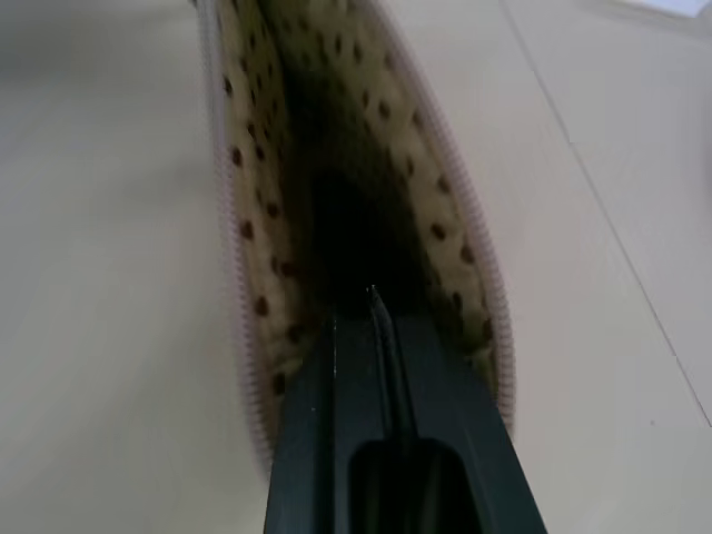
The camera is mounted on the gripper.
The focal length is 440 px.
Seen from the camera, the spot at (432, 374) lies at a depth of 6.6 cm.
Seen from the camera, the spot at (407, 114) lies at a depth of 9.1 cm.
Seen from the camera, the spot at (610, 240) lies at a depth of 28.2 cm.
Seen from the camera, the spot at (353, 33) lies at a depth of 9.8 cm.
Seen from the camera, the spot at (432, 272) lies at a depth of 8.4 cm.
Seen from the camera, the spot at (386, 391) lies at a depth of 6.5 cm.
